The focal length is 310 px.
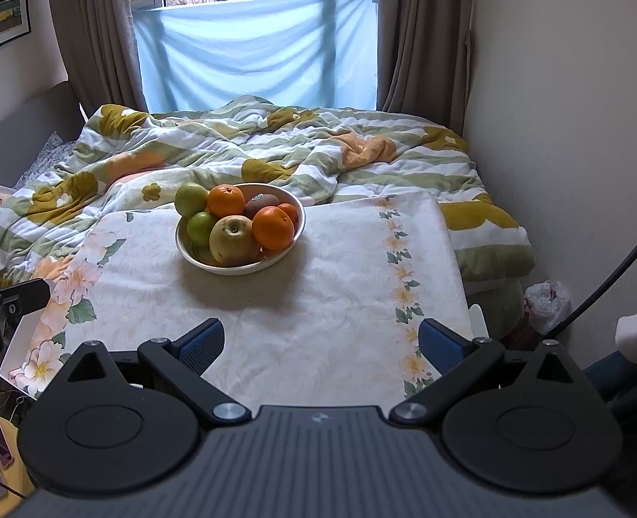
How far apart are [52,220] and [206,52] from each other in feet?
3.611

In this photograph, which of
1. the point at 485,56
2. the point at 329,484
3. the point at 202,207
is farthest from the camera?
the point at 485,56

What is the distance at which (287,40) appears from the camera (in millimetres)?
1230

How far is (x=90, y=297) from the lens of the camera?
37.4 cm

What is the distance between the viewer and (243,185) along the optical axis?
1.625 feet

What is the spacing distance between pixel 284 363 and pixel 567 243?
30.71 inches

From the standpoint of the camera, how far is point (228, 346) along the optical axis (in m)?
0.335

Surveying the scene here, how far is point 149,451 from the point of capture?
1.62 inches

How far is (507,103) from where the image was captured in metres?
0.838

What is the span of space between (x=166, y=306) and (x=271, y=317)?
0.144m

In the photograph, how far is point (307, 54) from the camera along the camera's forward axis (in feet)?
4.220

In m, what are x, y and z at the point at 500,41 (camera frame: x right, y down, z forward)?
(0.669, -0.786, 0.766)

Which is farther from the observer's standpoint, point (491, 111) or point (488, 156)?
point (488, 156)

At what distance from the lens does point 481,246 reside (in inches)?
22.76

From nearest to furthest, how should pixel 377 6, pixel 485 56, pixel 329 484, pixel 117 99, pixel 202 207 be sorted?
pixel 329 484
pixel 202 207
pixel 485 56
pixel 377 6
pixel 117 99

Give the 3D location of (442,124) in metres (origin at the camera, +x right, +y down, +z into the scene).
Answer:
(0.615, -0.662, 1.340)

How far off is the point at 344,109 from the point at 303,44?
42.5 cm

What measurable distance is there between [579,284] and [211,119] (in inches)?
56.72

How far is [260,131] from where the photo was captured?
113.3 cm

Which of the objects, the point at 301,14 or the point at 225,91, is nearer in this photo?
the point at 301,14

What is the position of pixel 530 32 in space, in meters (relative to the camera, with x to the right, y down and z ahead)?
(0.664, -0.695, 0.588)

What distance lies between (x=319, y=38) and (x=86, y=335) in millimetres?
1510

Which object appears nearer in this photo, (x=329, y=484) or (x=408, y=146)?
(x=329, y=484)
